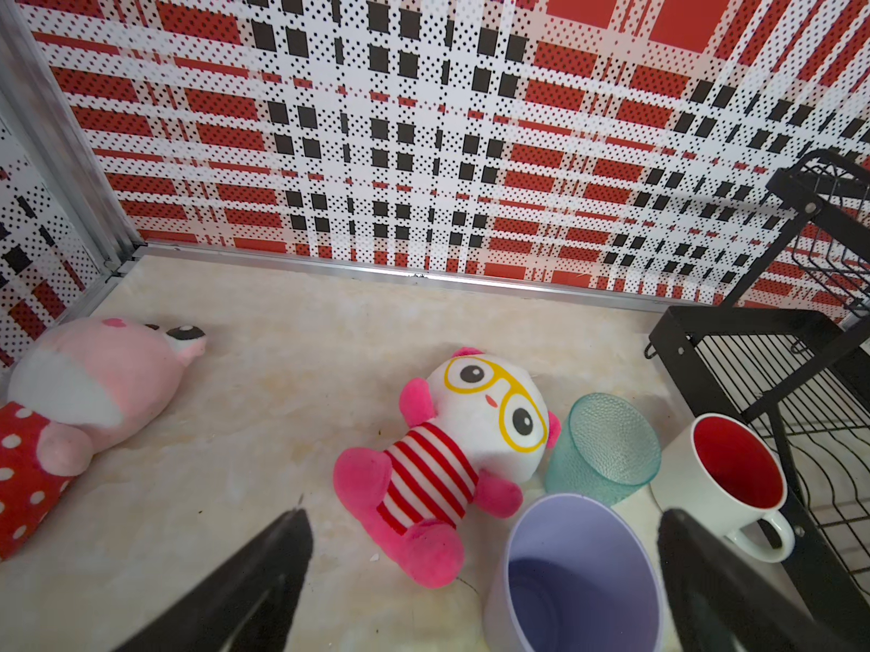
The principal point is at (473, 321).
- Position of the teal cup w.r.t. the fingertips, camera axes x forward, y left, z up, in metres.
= (0.189, -0.098, -0.043)
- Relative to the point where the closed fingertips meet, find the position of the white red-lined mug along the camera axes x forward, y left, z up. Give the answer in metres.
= (0.262, -0.251, -0.084)
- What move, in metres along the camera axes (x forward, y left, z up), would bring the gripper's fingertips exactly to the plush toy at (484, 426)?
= (0.206, -0.003, -0.030)
